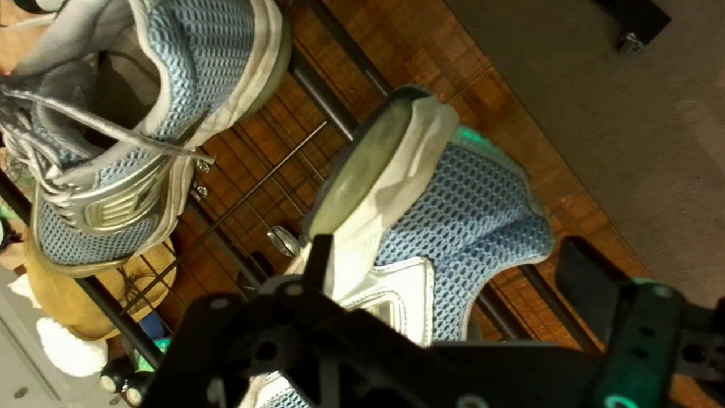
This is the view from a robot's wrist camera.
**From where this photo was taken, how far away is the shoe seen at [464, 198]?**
19 cm

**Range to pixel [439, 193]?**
19 cm

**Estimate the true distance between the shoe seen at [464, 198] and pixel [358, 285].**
6 cm

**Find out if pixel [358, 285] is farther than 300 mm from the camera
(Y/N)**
N

